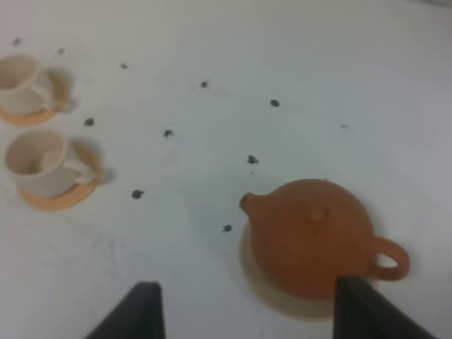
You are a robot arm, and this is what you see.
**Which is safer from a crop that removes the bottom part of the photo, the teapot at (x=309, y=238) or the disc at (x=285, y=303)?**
the teapot

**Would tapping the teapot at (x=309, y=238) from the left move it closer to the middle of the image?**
no

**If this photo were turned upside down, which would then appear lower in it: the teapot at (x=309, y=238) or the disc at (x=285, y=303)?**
the teapot

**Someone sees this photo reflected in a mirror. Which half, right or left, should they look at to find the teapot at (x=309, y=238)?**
left

